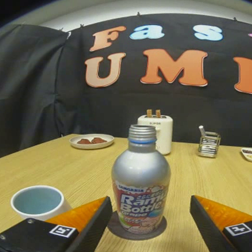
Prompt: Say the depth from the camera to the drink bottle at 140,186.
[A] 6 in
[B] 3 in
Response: [A]

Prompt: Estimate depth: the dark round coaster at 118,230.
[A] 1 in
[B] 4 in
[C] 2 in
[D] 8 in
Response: [D]

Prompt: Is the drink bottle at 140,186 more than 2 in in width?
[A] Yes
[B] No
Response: [A]

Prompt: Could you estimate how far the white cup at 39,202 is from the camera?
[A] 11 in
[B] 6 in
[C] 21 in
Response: [B]

